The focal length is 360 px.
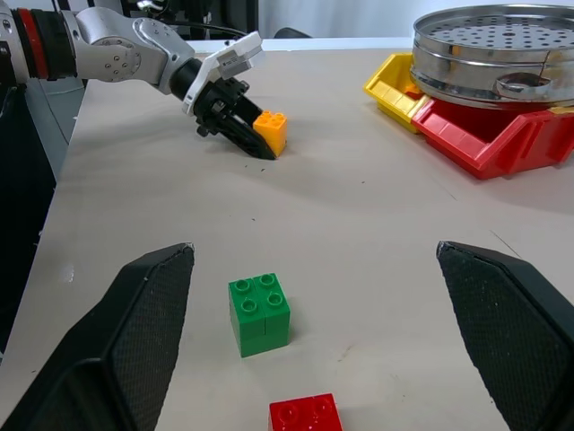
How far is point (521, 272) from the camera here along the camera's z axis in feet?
0.242

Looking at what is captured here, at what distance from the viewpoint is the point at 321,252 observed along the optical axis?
0.928 feet

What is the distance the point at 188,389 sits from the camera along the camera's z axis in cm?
19.7

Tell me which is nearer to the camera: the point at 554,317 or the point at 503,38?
the point at 554,317

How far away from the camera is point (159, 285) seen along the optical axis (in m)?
0.077

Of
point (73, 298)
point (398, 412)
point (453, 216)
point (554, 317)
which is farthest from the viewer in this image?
point (453, 216)

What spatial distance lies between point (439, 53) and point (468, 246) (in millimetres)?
376

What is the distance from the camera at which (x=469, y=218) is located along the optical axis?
327 mm

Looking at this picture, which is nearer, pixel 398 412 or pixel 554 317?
pixel 554 317

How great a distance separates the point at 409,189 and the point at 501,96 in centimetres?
14.2

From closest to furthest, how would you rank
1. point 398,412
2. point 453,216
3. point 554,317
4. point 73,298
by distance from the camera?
1. point 554,317
2. point 398,412
3. point 73,298
4. point 453,216

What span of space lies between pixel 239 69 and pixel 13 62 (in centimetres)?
20.2

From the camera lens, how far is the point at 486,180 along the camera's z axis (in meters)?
0.382

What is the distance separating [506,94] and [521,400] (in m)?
0.386

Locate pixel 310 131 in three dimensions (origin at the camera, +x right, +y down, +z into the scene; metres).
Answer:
(0.036, -0.106, 0.455)

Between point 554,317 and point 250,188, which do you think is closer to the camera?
point 554,317

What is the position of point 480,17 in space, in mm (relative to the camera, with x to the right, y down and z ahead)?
(275, -275, 492)

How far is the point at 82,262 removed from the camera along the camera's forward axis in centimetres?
26.8

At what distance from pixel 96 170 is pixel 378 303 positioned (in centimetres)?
30.2

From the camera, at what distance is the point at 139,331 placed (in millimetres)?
66

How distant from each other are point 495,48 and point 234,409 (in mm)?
394

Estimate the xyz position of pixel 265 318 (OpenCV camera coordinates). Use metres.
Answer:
(-0.010, 0.058, 0.199)

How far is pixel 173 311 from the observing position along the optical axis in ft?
0.278
